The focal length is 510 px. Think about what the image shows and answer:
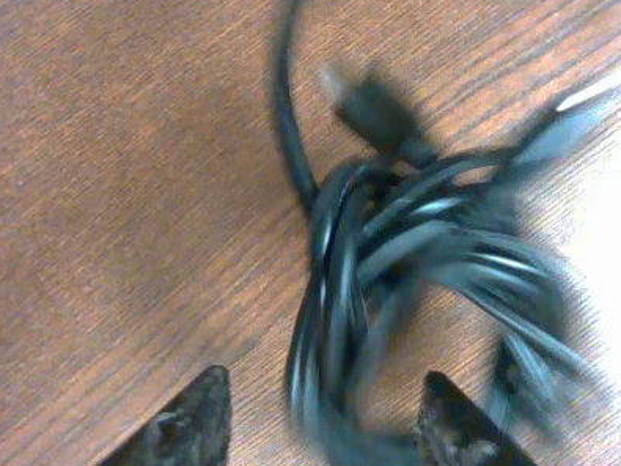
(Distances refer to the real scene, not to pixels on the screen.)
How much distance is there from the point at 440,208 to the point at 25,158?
0.545ft

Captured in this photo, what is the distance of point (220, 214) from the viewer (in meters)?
0.21

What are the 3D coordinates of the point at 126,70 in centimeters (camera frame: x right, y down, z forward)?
(-7.4, -6.6, 20.7)

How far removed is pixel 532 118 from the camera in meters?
0.20

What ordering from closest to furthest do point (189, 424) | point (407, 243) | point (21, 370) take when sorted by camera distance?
point (189, 424) < point (407, 243) < point (21, 370)

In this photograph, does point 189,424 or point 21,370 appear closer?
point 189,424

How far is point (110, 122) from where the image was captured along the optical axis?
207 mm

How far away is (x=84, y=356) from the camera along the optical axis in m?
0.21

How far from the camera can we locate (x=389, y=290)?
0.20 m

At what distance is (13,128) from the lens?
20.8cm

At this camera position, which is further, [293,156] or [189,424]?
[293,156]

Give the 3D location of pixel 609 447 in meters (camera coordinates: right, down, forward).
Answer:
(0.124, 0.089, 0.207)

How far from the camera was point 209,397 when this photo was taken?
0.275ft

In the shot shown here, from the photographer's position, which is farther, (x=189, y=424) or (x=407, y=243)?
(x=407, y=243)

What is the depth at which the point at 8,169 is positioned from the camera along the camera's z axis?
20.9 cm

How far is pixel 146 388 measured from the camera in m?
0.21

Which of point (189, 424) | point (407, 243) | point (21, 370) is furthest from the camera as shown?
point (21, 370)

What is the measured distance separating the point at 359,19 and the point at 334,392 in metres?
0.15

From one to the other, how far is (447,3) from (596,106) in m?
0.07

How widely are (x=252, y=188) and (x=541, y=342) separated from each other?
13.3cm

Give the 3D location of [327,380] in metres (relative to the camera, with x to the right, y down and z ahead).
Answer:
(0.007, 0.057, 0.201)

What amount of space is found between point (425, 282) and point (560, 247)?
6.0 cm

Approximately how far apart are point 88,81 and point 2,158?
0.152ft
